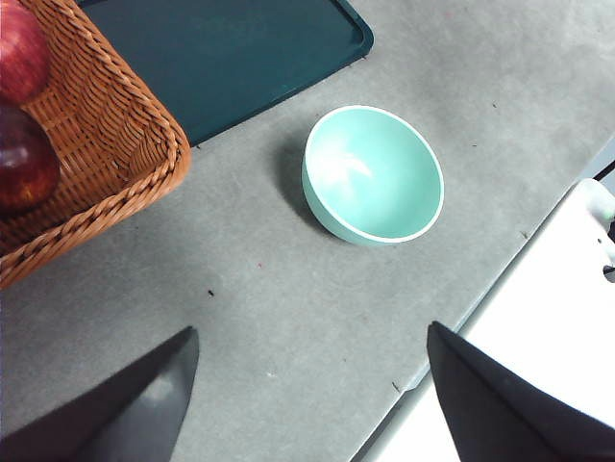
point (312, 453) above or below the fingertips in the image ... below
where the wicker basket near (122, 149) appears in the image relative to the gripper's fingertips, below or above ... above
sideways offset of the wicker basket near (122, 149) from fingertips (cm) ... 14 to the left
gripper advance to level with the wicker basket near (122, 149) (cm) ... 21
